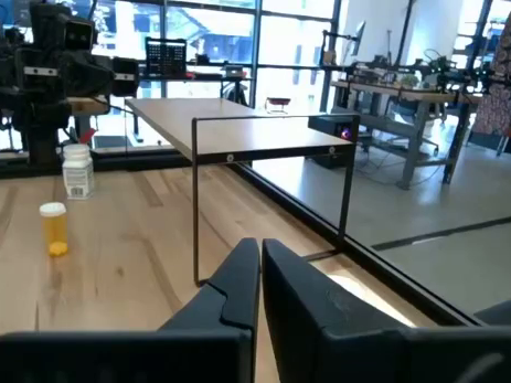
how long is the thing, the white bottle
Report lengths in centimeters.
Best guess, 8.8 cm.
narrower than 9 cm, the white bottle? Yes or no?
yes
